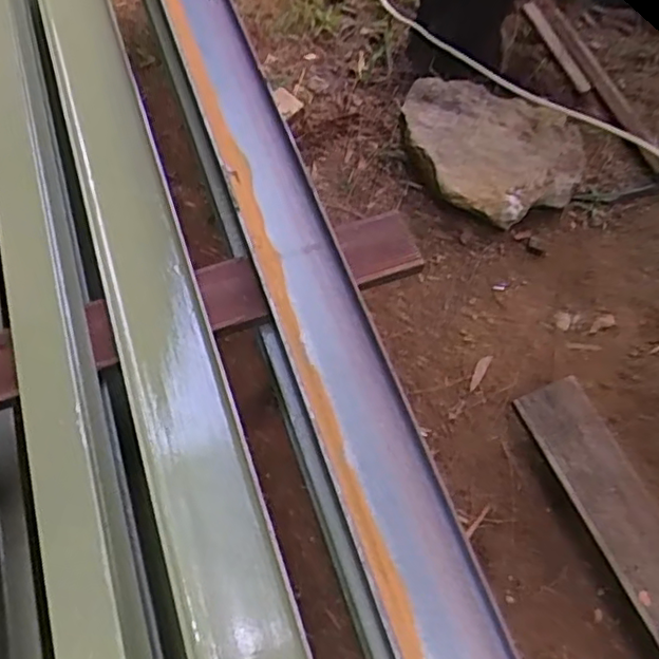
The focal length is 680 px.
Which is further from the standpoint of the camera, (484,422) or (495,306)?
(495,306)

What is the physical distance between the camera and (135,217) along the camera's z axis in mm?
852

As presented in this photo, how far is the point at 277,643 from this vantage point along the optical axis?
593 mm

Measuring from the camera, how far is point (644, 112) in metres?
1.348

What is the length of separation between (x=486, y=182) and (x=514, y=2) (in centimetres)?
60.8

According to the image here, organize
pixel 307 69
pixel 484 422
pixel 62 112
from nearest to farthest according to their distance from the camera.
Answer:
1. pixel 62 112
2. pixel 484 422
3. pixel 307 69

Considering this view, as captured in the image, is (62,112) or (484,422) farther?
(484,422)

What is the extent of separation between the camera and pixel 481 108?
119.5cm

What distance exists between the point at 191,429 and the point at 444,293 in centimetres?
57.8

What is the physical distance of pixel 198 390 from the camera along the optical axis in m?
0.698

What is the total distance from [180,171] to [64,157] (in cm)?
37.2

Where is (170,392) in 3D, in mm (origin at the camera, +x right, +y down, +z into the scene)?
(-167, 66, 709)

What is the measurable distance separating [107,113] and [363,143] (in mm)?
525

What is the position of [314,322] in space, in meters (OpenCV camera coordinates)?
(-0.017, -0.008, 0.749)

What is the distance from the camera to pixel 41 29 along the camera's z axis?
3.156 feet

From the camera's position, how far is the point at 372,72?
1.383m

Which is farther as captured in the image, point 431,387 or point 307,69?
point 307,69

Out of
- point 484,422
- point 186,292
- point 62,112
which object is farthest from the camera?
point 484,422

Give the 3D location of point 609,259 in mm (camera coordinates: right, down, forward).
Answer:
(485, -122, 1168)

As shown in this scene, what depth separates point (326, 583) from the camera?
2.949ft

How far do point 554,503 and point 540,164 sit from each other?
582 mm

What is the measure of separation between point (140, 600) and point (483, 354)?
2.099ft

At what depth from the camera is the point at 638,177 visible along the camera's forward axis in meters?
1.246
